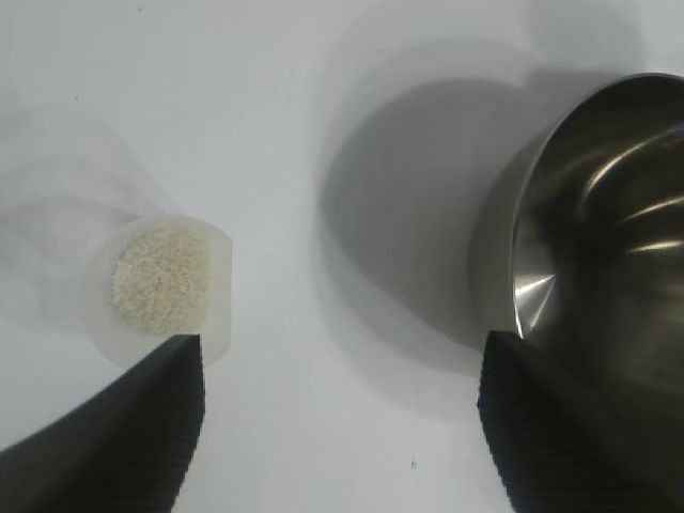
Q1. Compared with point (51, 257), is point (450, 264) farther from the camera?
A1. Yes.

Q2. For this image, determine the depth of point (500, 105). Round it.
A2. 38 cm.

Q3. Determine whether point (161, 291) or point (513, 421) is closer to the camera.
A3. Point (513, 421).

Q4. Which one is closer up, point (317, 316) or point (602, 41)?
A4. Point (317, 316).

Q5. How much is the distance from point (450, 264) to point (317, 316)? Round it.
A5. 9 cm.

